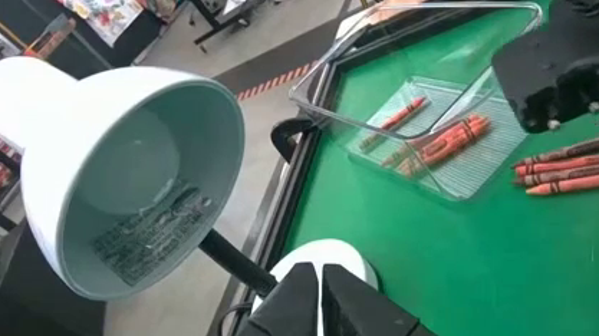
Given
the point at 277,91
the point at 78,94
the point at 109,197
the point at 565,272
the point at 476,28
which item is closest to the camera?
the point at 78,94

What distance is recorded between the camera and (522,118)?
0.818ft

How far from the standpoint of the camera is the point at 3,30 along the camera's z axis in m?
4.239

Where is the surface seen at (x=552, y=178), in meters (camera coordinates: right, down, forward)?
(0.201, 0.009, 0.379)

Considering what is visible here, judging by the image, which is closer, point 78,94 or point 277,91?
point 78,94

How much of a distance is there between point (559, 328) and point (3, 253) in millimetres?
2490

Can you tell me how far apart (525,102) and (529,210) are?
0.545 ft

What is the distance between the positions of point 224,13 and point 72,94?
4281 millimetres

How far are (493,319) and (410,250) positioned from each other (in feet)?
0.333

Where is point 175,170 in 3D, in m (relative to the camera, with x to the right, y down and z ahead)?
(-0.068, 0.001, 0.254)

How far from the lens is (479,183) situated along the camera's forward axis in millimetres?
424

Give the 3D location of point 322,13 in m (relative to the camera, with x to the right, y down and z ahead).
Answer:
(0.151, -1.056, 3.292)

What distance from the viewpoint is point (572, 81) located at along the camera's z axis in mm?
232

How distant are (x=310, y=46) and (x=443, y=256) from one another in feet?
9.126

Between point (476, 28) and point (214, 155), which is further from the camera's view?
point (476, 28)

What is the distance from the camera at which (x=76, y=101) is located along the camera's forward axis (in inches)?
8.21

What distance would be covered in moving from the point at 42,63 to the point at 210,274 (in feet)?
6.106

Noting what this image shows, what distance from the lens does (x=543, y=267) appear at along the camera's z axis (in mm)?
338

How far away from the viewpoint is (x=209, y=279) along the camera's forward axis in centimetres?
203.3

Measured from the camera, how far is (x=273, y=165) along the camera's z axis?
2346 millimetres

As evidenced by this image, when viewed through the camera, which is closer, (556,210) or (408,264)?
(556,210)

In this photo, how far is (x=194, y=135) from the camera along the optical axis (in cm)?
27.0

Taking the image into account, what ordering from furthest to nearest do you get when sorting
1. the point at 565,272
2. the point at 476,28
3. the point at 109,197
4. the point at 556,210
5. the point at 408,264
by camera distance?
the point at 476,28 > the point at 408,264 > the point at 556,210 > the point at 565,272 > the point at 109,197
